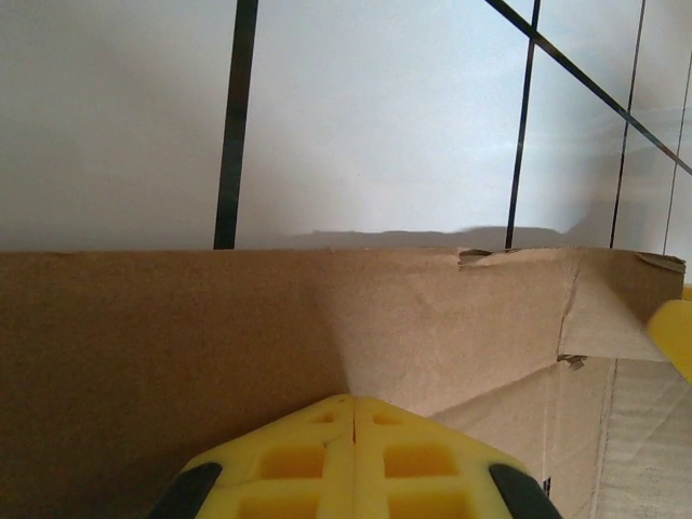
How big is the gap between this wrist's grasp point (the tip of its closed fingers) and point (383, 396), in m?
0.013

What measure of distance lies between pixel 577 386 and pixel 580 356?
1.4 cm

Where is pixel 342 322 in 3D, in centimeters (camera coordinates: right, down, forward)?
(0.0, 1.3, 9.2)

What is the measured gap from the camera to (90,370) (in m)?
0.061

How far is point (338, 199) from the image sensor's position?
0.092 meters

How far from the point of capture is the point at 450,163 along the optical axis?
0.116 meters

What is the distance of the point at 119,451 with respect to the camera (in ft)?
0.215

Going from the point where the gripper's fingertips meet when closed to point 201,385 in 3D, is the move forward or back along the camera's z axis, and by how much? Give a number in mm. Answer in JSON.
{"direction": "back", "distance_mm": 21}

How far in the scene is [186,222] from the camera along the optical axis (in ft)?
0.234

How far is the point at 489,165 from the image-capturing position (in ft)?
0.423

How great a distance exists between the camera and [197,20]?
0.226ft

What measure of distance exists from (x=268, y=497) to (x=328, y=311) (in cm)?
3.8

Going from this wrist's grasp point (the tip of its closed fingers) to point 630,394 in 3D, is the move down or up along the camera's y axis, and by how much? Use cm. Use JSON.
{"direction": "down", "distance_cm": 3.1}

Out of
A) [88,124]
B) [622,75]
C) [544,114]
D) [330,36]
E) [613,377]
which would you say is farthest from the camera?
[613,377]

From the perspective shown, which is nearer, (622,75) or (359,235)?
(359,235)

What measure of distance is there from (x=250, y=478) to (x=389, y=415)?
0.030 m

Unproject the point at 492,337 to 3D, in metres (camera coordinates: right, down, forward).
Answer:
(0.047, 0.024, 0.135)

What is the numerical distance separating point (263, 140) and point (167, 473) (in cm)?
6.0

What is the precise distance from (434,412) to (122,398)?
0.083 metres

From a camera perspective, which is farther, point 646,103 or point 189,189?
point 646,103

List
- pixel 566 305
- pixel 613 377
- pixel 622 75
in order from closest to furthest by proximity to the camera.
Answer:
pixel 566 305
pixel 622 75
pixel 613 377

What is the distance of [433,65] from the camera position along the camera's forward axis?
107mm

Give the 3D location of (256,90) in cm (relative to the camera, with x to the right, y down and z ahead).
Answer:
(-1.6, -3.1, 7.7)

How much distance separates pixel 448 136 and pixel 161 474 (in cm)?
10.0

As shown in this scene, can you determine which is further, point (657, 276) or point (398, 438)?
point (657, 276)

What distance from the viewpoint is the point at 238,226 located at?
0.254 ft

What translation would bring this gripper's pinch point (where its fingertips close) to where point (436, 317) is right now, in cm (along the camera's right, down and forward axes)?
(2.3, -1.9, 2.1)
